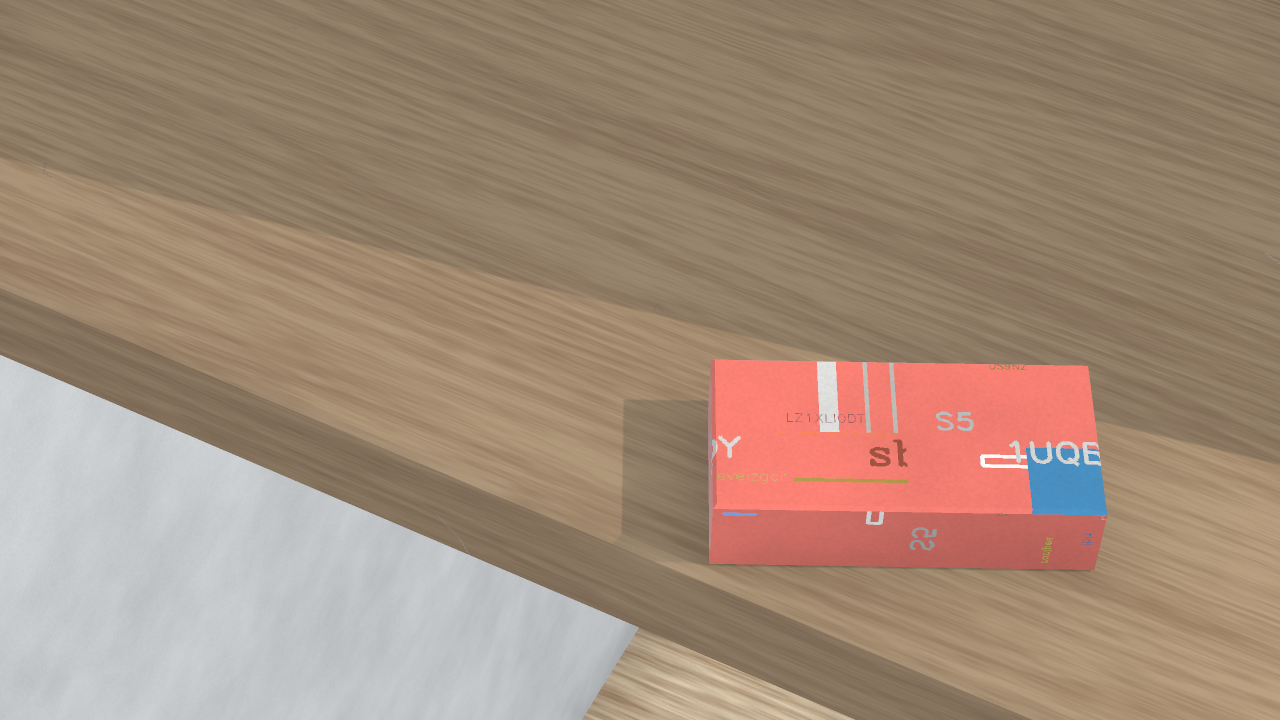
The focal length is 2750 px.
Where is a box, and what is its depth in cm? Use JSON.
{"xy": [903, 465], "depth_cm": 56.6}
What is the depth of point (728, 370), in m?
0.582
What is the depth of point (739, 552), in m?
0.570
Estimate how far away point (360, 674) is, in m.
1.159
